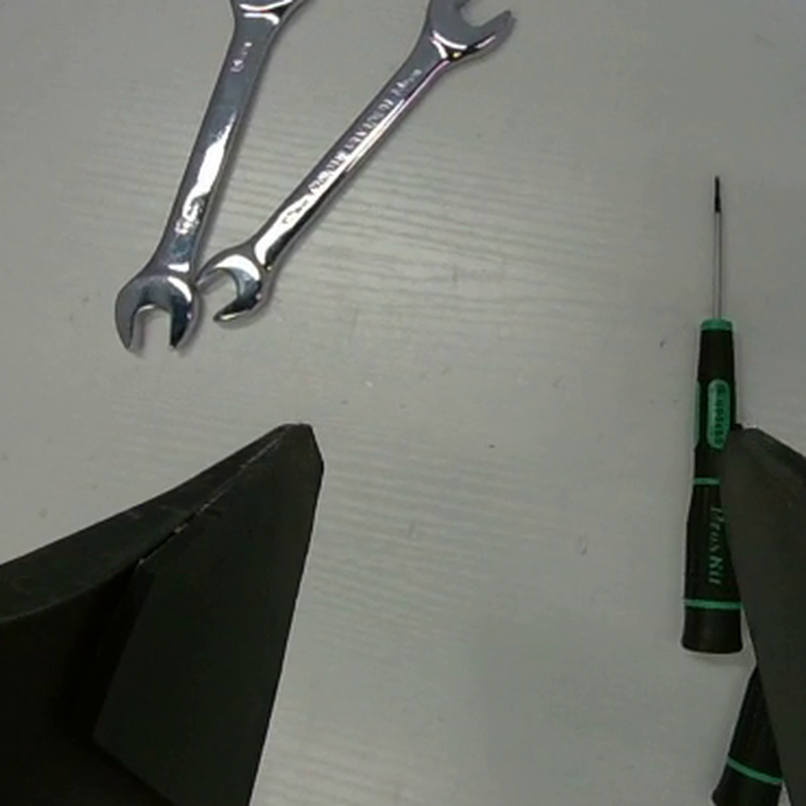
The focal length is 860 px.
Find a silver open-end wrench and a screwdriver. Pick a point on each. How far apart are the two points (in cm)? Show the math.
Silver open-end wrench: at (450, 38), depth ≈ 29.6 cm
Screwdriver: at (711, 592), depth ≈ 24.1 cm
Gap in the image plane ≈ 19.1 cm
Depth gap = 29.6 − 24.1 = 5.5 cm
Straight-line distance = √(gap in the image plane² + depth gap²) = √(19.1² + 5.5²) = 19.9 cm
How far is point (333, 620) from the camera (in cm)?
26.5
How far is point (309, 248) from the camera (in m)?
0.290
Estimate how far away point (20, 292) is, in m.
0.300
